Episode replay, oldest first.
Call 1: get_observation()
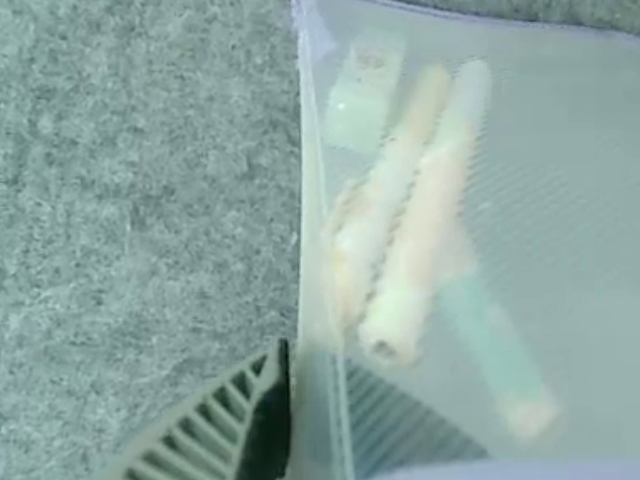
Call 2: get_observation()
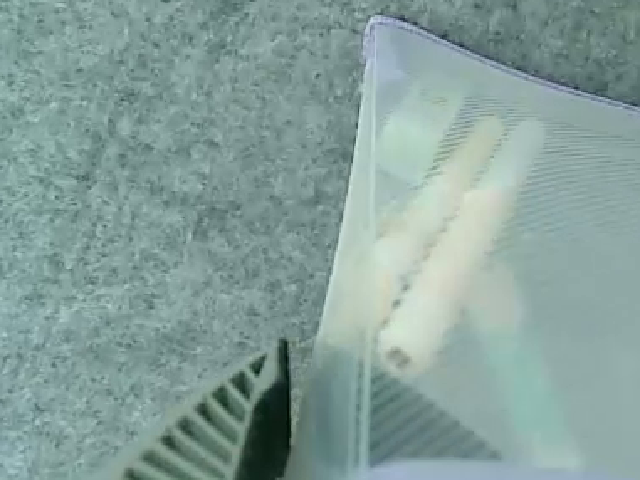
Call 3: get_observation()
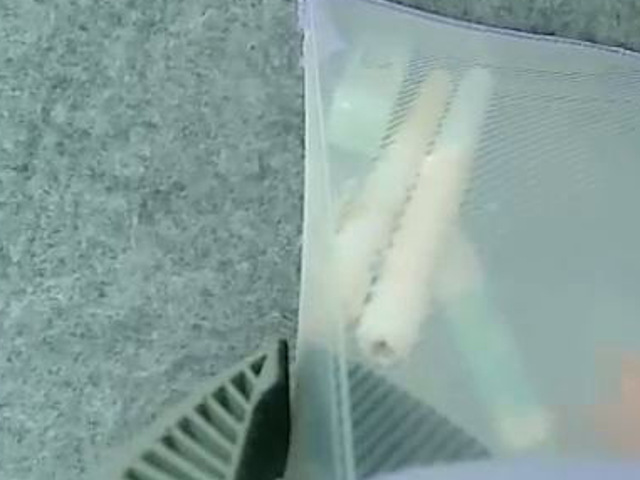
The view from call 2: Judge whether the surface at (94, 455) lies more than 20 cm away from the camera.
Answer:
Yes.
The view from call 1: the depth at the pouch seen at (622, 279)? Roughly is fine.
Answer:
I'd say 19 cm.
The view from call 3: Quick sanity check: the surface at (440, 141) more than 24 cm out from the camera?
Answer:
No.
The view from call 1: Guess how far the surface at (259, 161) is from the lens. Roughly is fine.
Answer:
I'd say 25 cm.
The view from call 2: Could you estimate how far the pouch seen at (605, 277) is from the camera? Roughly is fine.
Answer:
It's about 24 cm away.
